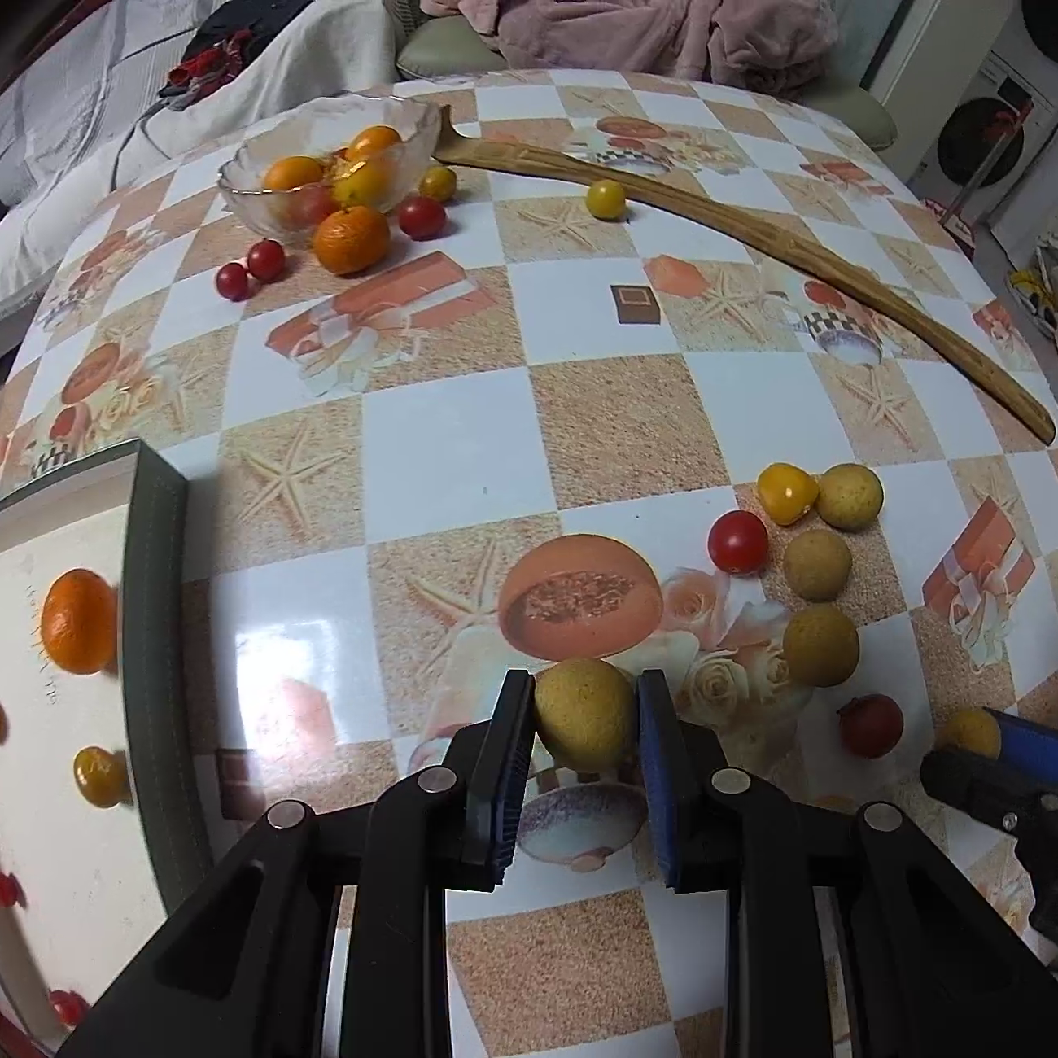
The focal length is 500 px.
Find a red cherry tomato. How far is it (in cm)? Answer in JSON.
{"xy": [736, 541], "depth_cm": 15.6}
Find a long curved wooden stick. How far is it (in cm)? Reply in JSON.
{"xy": [524, 159], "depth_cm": 22.8}
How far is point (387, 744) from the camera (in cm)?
13.9
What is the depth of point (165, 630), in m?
0.129
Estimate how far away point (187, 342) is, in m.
0.173
